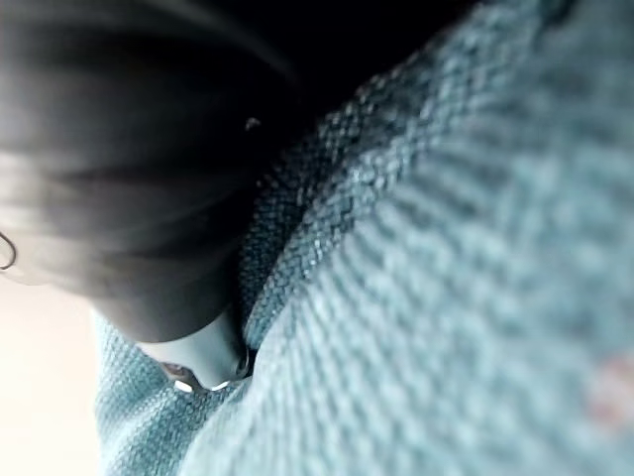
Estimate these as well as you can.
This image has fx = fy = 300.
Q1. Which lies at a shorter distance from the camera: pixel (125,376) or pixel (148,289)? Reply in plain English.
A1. Going with pixel (148,289).

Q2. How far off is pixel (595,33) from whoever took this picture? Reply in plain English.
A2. About 1.3 inches.

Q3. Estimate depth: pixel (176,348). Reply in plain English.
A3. Pixel (176,348) sits about 3.0 inches away.

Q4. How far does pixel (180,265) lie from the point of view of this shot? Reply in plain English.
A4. Close to 2.5 inches.

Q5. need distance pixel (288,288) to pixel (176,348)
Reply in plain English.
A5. Estimated: 1.3 inches.

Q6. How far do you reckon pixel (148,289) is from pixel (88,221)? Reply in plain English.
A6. It comes to 0.8 inches.

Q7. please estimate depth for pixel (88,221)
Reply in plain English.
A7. Roughly 2.0 inches from the viewpoint.

